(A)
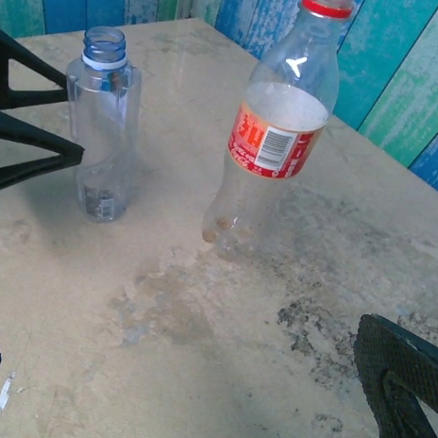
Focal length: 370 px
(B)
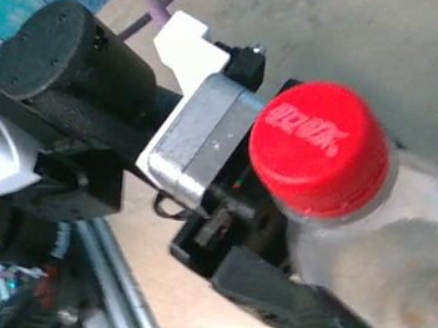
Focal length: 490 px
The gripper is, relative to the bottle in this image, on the left.
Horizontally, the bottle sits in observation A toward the left.
